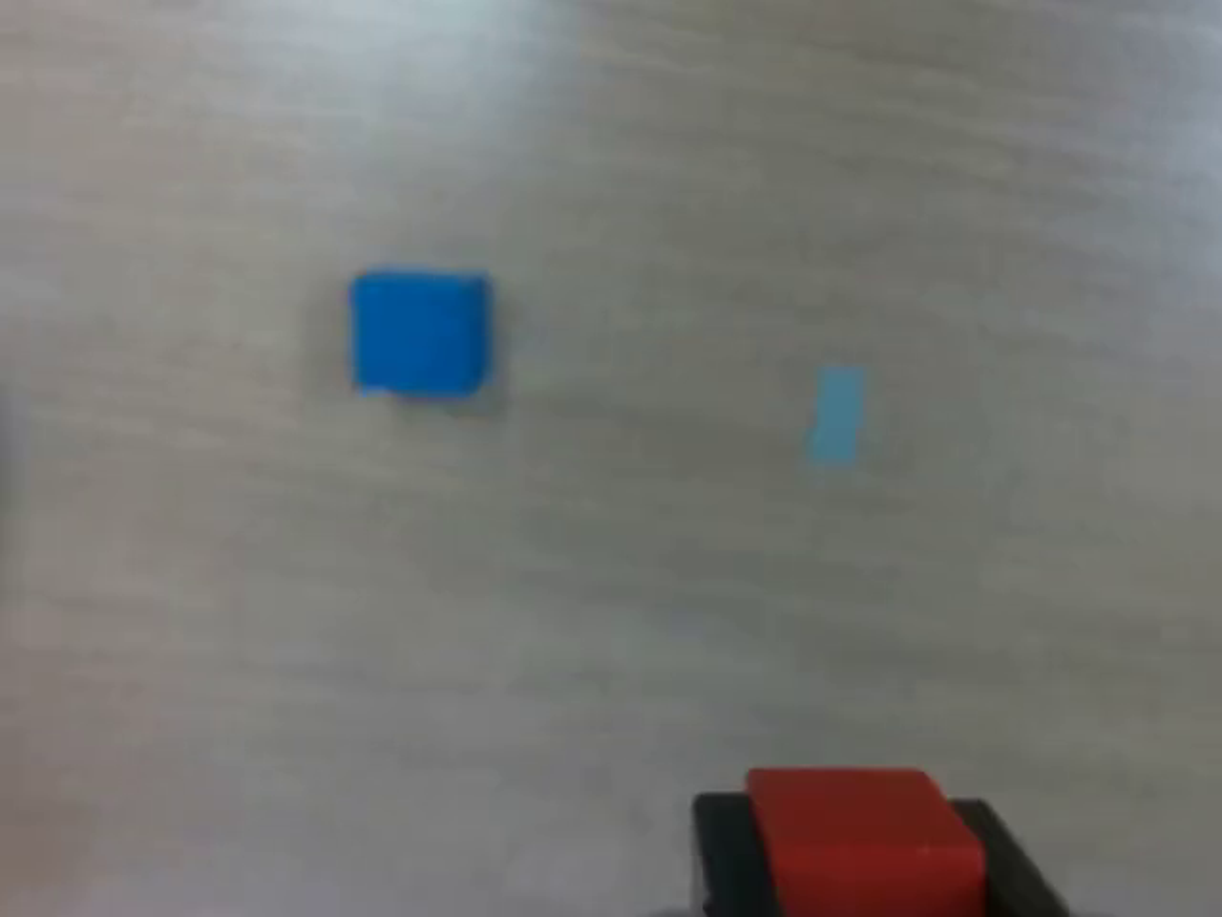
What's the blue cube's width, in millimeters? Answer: 33 mm.
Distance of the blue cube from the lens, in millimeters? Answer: 250 mm.
